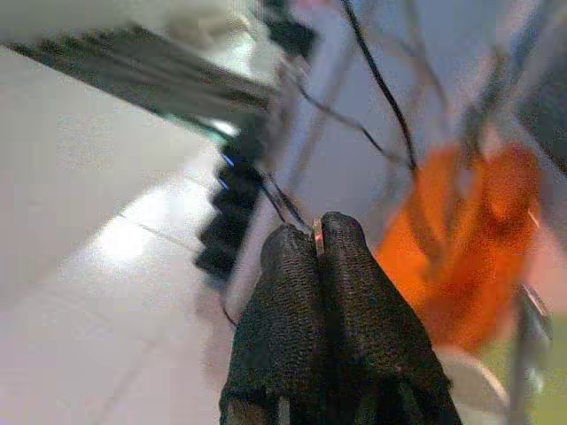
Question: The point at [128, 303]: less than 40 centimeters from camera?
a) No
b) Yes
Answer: a) No

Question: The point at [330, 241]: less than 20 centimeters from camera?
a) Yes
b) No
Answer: a) Yes

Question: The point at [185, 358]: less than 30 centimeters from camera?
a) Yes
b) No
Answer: b) No

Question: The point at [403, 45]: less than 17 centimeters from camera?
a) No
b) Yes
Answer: a) No

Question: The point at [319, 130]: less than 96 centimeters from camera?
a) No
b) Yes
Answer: b) Yes

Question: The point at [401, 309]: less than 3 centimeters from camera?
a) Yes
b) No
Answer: b) No

